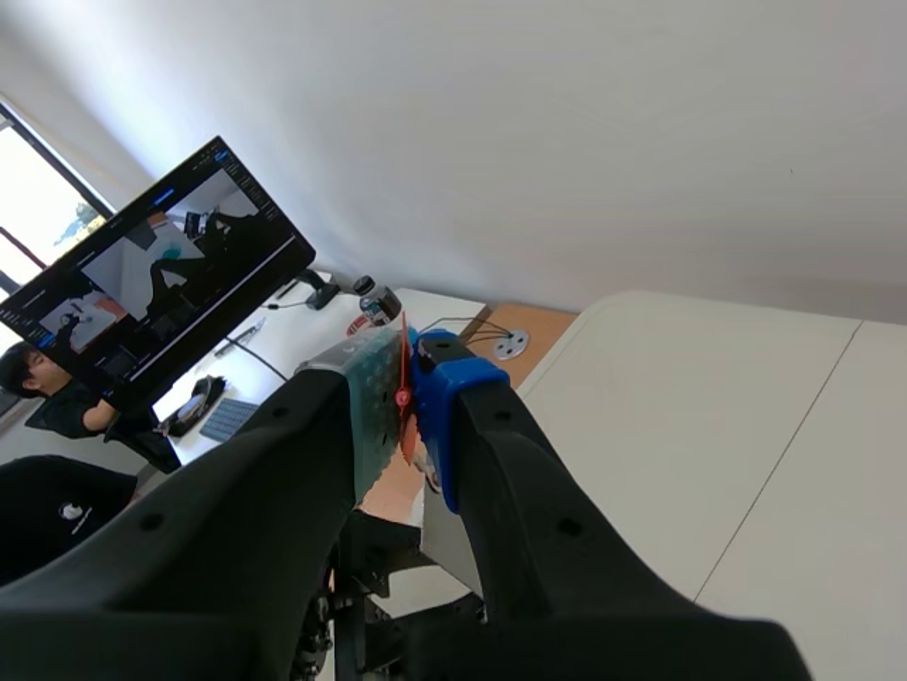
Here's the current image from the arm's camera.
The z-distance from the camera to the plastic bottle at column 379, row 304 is 103.7 centimetres.
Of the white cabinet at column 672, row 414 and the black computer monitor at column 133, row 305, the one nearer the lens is the white cabinet.
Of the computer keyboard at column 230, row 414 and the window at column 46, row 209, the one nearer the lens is the computer keyboard.
